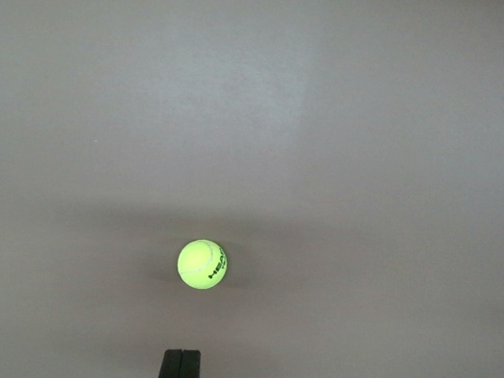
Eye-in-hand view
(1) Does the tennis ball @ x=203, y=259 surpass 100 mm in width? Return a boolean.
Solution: false
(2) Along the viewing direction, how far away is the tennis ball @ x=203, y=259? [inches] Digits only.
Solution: 18
